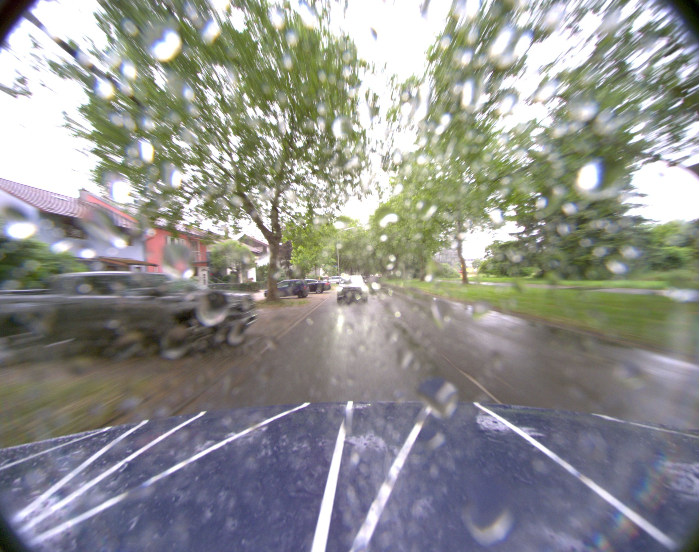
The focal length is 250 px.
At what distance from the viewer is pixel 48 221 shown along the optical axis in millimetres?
14379

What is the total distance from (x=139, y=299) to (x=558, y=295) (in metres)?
15.8

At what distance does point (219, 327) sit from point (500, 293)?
572 inches

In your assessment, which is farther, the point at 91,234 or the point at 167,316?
the point at 91,234

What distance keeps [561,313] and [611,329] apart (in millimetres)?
1805

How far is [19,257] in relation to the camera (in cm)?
943

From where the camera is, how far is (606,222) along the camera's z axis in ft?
78.1

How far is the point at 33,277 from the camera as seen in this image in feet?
32.9

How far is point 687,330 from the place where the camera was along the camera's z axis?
17.0 ft

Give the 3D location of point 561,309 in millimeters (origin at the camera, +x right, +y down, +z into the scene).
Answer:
(7233, 1048, 8415)

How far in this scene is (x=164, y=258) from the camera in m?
22.6

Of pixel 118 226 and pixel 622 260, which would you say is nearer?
pixel 118 226

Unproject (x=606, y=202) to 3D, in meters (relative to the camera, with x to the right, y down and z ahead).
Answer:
(10.37, -3.09, 9.94)

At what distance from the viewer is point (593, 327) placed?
6139 millimetres

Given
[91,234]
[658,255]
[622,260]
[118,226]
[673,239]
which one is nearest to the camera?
[91,234]

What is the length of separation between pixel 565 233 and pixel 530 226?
11.5 feet

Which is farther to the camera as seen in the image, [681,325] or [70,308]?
[681,325]

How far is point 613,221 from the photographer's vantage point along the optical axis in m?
23.8

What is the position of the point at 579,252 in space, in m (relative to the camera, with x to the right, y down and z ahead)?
(23.49, -2.69, 25.19)

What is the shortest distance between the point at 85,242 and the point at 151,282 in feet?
56.6

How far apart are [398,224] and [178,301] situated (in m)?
33.6

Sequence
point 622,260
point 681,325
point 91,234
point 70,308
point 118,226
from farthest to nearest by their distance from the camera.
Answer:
1. point 622,260
2. point 118,226
3. point 91,234
4. point 681,325
5. point 70,308

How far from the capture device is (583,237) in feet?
78.9
